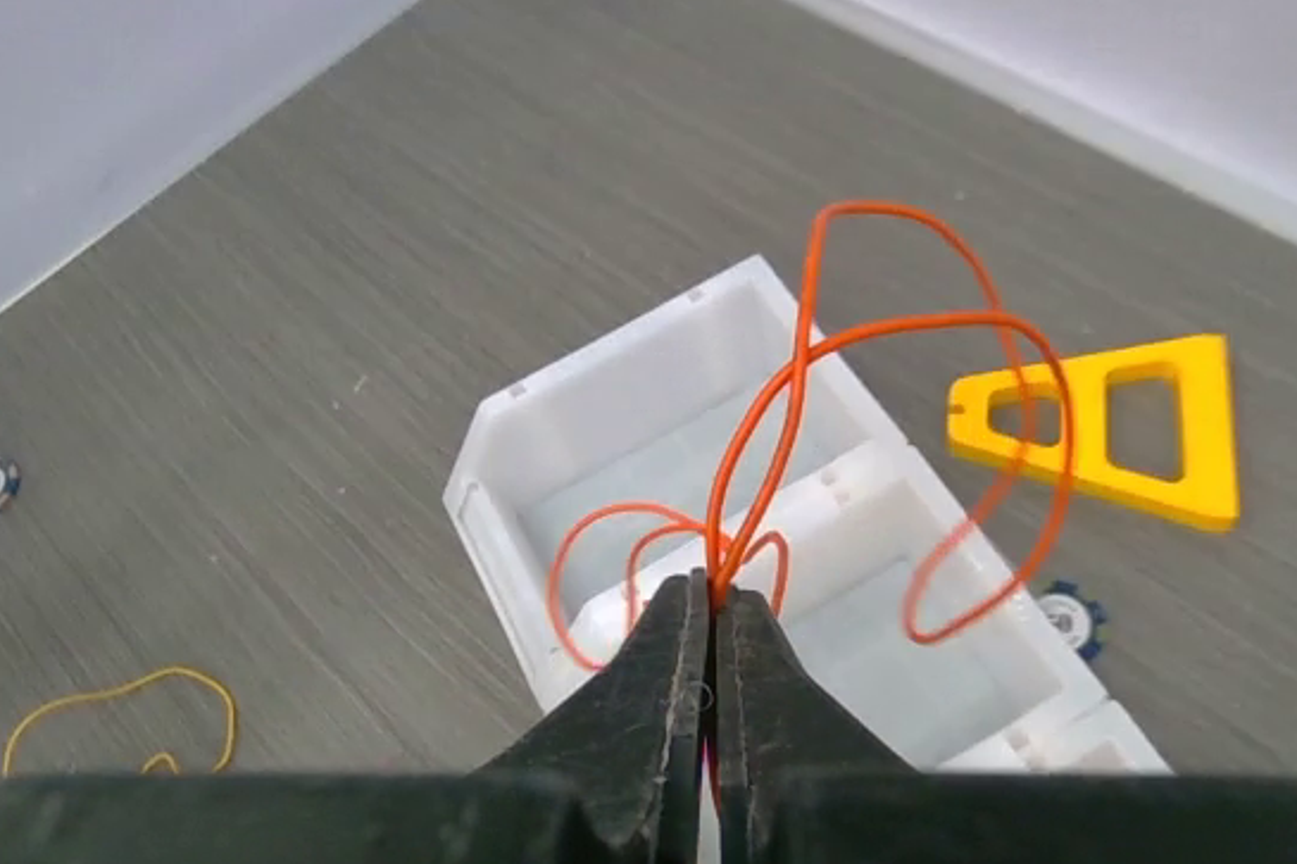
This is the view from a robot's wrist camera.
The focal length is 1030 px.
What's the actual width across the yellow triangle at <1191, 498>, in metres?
Around 0.069 metres
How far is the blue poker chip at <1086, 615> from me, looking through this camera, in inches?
Around 17.3 inches
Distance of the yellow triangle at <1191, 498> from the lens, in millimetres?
Around 443 millimetres
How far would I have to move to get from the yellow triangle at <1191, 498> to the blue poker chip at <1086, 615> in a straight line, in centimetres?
Around 6.8 centimetres
